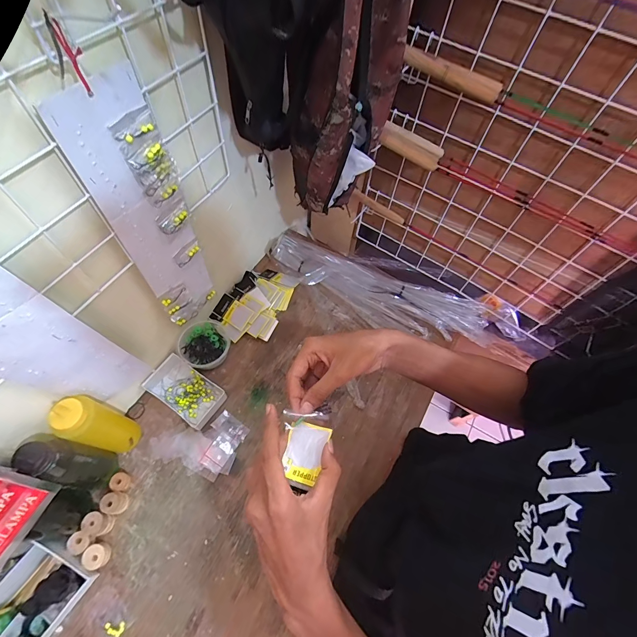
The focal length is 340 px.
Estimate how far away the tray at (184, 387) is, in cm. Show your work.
Opposite edges: (156, 369), (214, 415)
Physical size ~ 14.5 cm
Size in the image = sqrt((214 - 156)**2 + (415 - 369)**2) = 74 px
Distance from the camera = focal length * physical size / size in the image = 340 * 14.5 / 74 = 66.6 cm
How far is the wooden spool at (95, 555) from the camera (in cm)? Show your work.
Opposite edges: (81, 556), (111, 556)
Physical size ~ 4.7 cm
Size in the image = 111 - 81 = 30 px
Distance from the camera = focal length * physical size / size in the image = 340 * 4.7 / 30 = 53.3 cm
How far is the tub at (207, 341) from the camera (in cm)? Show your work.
Opposite edges: (177, 344), (230, 344)
Physical size ~ 10.8 cm
Size in the image = 230 - 177 = 53 px
Distance from the camera = focal length * physical size / size in the image = 340 * 10.8 / 53 = 69.3 cm
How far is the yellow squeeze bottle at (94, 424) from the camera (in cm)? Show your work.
Opposite edges: (49, 410), (141, 436)
Physical size ~ 15.3 cm
Size in the image = sqrt((141 - 49)**2 + (436 - 410)**2) = 96 px
Distance from the camera = focal length * physical size / size in the image = 340 * 15.3 / 96 = 54.2 cm
